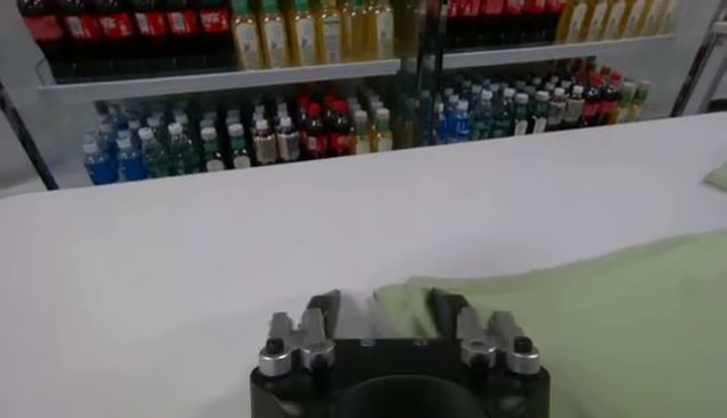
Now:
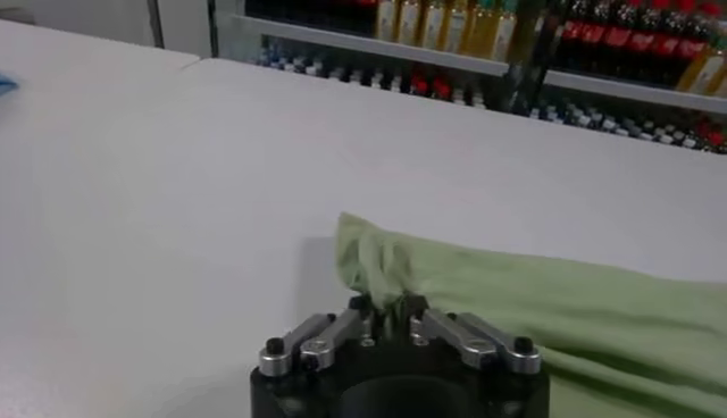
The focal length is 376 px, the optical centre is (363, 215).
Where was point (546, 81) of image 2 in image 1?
[442, 66]
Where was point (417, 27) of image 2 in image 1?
[287, 45]
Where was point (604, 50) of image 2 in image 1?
[486, 21]
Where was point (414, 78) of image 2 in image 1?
[301, 101]
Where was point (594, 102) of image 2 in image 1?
[485, 73]
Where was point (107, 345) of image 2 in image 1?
out of view
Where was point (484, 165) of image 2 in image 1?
[531, 260]
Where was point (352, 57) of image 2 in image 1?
[221, 96]
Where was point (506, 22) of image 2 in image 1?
[383, 15]
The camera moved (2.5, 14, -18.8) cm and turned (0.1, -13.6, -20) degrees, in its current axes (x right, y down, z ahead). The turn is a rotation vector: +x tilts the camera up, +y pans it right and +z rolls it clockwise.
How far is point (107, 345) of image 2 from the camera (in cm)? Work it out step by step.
Same point in image 1: out of view, so can't triangulate
Depth ≈ 19.9 cm
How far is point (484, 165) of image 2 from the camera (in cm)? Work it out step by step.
Same point in image 1: (531, 260)
Lens distortion: small
Corrected for the turn = (531, 260) rotated by (-0.1, 13.6, 20) degrees = (620, 347)
Disparity in y = 347 - 165 = 182 px
Pixels from centre = 347 - 215 = 132 px
Depth = (focal length × move down - pixels from centre × move ahead) / disparity = (376 × 14 - 132 × (-18.8)) / 182 = (5264 - (-2481.6)) / 182 = 7745.6 / 182 = 42.6 cm
